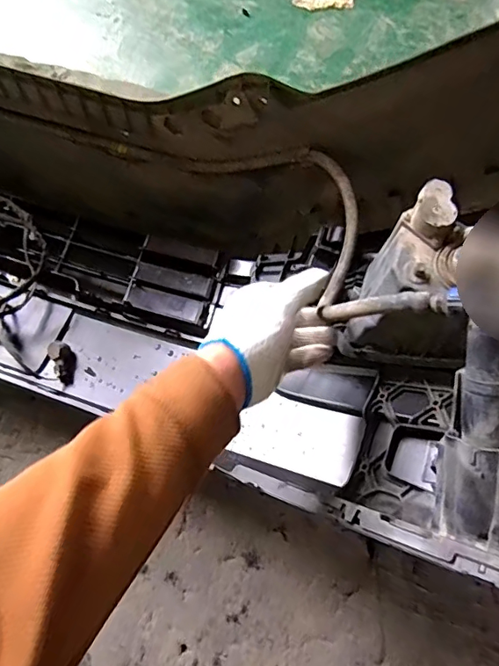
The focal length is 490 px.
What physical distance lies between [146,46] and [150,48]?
0.013 m

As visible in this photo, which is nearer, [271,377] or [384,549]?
[271,377]

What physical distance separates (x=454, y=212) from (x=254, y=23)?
87.5 centimetres

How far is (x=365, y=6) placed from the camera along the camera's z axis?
113.6cm

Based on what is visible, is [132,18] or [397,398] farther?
[132,18]

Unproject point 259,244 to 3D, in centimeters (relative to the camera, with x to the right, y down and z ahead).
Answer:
(1.5, -13.3, 75.2)

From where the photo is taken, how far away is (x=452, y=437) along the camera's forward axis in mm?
387

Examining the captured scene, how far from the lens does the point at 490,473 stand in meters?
0.361

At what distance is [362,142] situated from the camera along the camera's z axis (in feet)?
1.865

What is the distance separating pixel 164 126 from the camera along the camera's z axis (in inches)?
24.88

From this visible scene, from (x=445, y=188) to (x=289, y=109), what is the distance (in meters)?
0.206

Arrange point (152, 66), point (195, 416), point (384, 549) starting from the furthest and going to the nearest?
point (152, 66) > point (384, 549) > point (195, 416)

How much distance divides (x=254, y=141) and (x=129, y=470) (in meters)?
0.438

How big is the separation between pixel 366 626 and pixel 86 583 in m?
0.447

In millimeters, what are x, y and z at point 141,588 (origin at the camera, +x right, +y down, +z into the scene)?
(-136, 321, 610)

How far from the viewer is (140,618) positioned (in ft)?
1.962

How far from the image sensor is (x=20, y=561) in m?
0.274

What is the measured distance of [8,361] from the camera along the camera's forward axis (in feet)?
2.456

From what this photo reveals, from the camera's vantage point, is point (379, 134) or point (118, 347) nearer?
point (379, 134)

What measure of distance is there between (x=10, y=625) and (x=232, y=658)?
0.421 m

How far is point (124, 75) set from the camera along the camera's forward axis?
3.383 ft

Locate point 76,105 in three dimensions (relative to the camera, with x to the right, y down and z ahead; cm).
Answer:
(-22.6, -29.7, 64.9)

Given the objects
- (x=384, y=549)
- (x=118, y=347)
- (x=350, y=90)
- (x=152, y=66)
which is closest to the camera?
(x=350, y=90)
